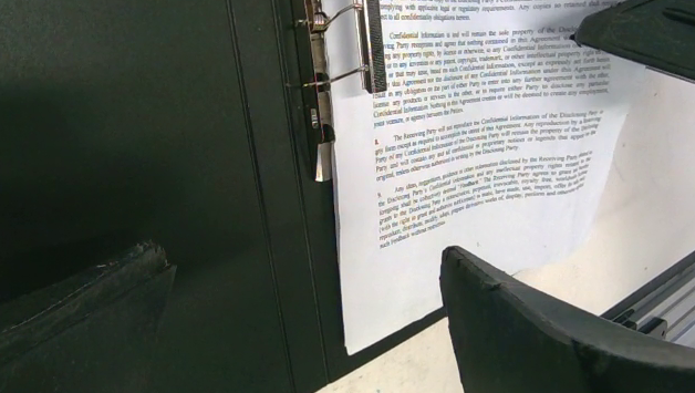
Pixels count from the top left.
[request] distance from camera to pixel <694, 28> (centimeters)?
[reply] 22.5
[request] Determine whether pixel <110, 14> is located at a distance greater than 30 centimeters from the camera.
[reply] No.
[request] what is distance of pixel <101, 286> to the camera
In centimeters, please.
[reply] 10.2
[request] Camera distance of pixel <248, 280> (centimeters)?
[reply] 20.1
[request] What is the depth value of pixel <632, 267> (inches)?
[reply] 18.1
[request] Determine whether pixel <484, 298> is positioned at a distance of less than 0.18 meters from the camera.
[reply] Yes.
